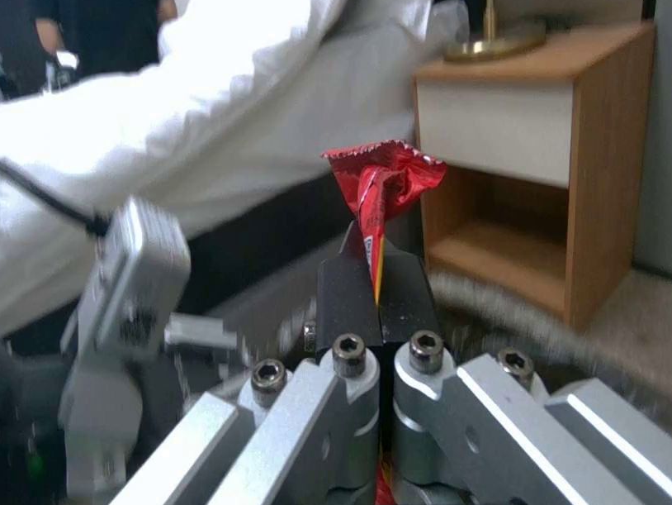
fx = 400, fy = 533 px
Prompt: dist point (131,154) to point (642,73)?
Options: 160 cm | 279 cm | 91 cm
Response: 91 cm

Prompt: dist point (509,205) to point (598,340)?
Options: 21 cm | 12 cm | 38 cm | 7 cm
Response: 38 cm

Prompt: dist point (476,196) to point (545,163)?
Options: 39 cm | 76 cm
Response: 39 cm

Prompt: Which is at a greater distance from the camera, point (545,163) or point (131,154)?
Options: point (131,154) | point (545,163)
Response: point (545,163)

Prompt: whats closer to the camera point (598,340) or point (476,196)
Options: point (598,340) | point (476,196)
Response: point (598,340)

